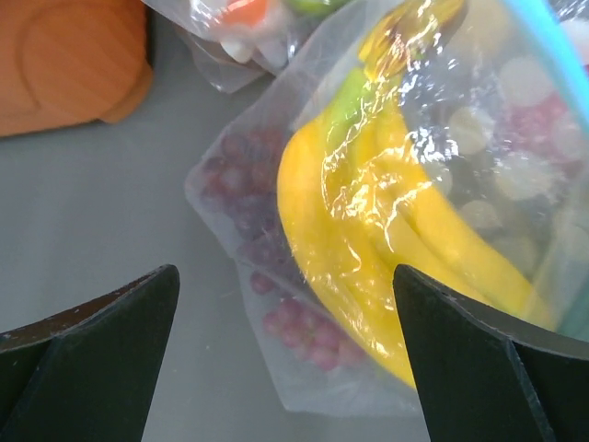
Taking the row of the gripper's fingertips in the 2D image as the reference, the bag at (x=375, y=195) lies above it.
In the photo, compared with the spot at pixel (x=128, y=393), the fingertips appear higher.
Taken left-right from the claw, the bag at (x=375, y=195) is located 5 cm to the right.
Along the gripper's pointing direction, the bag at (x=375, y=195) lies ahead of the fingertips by 6 cm.
